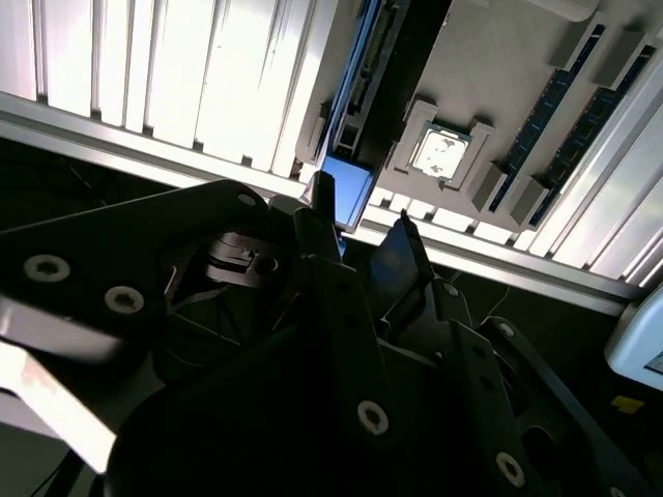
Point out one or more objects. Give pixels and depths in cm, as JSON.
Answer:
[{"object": "tray", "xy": [497, 94], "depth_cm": 29.3}, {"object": "chip", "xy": [441, 152], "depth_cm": 30.3}, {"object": "disk", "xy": [348, 185], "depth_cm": 16.9}]

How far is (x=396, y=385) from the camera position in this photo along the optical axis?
83 millimetres

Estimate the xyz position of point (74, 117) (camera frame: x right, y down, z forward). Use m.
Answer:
(-0.197, -0.099, 0.312)

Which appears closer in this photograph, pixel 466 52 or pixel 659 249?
pixel 466 52

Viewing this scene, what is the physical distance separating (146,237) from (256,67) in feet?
0.82

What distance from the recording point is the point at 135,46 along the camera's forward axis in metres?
0.29

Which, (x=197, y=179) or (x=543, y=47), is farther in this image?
(x=197, y=179)

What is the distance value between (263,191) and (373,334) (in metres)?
0.28

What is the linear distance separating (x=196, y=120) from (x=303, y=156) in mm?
86

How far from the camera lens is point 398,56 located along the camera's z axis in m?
0.15

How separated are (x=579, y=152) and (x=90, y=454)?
0.33 m

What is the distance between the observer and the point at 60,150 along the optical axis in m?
0.33

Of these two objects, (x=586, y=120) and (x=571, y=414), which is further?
(x=586, y=120)

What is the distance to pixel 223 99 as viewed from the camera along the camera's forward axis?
0.31 metres

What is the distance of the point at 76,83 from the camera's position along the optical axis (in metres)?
0.30

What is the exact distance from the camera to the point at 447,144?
299mm

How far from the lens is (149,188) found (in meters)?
1.24

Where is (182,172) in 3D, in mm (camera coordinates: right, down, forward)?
(-121, -61, 336)
